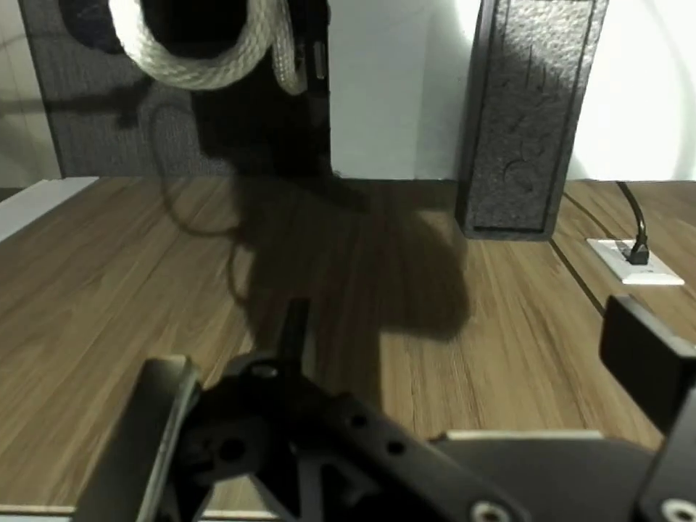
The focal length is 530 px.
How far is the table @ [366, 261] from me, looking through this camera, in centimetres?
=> 82.6 centimetres
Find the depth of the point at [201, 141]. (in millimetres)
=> 1233 millimetres
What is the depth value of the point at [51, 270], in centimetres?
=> 83.7 centimetres
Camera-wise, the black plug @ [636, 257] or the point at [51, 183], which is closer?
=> The black plug @ [636, 257]
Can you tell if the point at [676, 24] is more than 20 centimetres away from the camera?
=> Yep
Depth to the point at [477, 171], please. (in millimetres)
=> 283 millimetres
